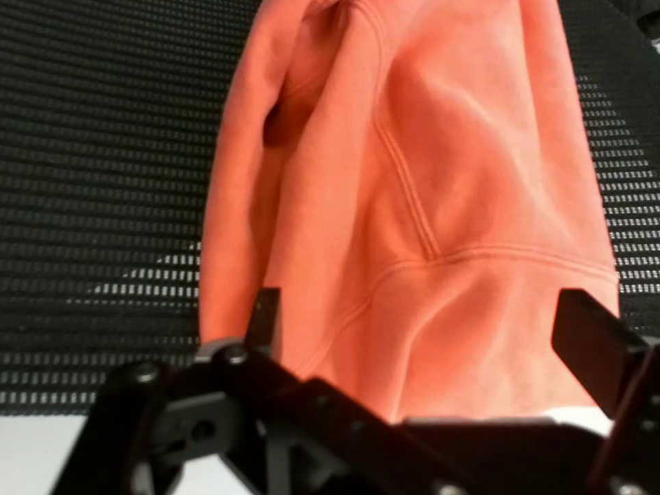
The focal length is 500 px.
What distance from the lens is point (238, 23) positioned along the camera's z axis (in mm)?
293

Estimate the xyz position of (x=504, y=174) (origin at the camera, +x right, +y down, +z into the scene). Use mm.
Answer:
(70, -29, 204)

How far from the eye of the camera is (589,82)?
35.1 centimetres

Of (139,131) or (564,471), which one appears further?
(139,131)

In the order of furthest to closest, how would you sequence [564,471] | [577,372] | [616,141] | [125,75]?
[616,141] > [125,75] > [577,372] > [564,471]

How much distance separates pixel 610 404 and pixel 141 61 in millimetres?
252

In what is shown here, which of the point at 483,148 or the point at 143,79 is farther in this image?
the point at 143,79

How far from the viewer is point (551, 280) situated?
202 mm

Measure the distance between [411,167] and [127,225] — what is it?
0.124 m

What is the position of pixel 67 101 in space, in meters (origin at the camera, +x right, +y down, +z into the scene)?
(-0.122, -0.068, 0.234)

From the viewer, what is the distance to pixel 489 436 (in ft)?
0.302

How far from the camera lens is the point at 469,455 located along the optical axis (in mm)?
87

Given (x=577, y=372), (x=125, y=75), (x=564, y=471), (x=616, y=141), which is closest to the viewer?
(x=564, y=471)

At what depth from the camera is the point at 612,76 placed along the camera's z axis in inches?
14.08

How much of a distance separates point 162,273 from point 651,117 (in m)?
0.331

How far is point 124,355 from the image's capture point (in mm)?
194

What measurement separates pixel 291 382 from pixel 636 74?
381 mm

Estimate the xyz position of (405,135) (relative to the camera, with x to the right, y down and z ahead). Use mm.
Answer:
(32, -48, 216)

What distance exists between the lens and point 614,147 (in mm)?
325

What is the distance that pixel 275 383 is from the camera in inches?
3.97

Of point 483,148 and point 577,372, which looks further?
point 483,148

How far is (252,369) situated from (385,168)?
129 mm

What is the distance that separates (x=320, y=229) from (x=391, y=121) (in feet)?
0.195
